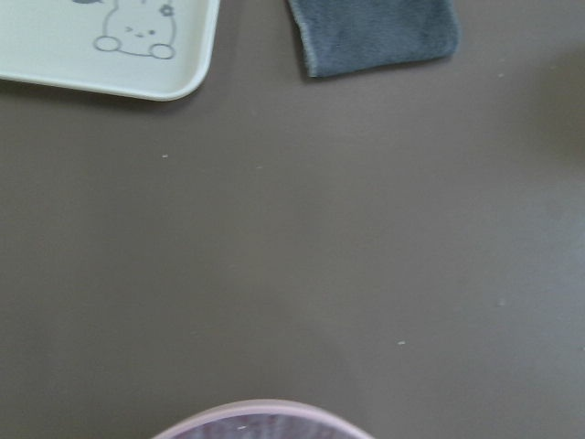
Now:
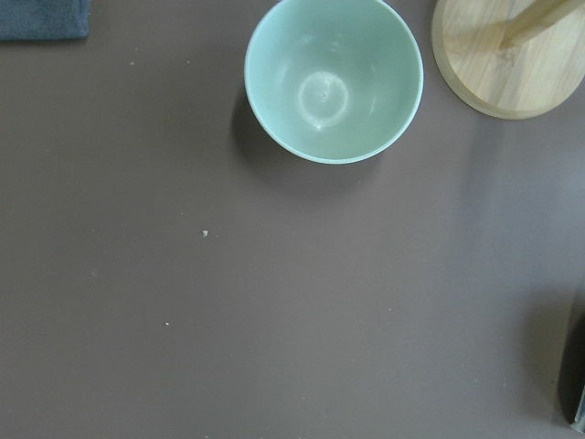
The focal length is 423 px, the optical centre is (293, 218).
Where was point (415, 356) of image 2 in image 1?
out of view
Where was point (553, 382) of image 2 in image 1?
out of view
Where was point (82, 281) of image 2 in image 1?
[458, 320]
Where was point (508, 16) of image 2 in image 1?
out of view
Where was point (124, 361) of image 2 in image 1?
[514, 404]
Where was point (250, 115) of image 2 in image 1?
out of view
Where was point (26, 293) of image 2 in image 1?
[403, 341]
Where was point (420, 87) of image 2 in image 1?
out of view
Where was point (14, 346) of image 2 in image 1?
[398, 403]
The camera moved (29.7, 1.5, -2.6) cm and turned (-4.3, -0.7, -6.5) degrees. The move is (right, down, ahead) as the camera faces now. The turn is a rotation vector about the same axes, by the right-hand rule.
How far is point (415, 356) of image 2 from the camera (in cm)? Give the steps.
Same point in image 1: out of view, so can't triangulate
Depth by eye: about 37.2 cm
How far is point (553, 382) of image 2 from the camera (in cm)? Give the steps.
Same point in image 1: out of view, so can't triangulate
Depth by eye: about 38.0 cm
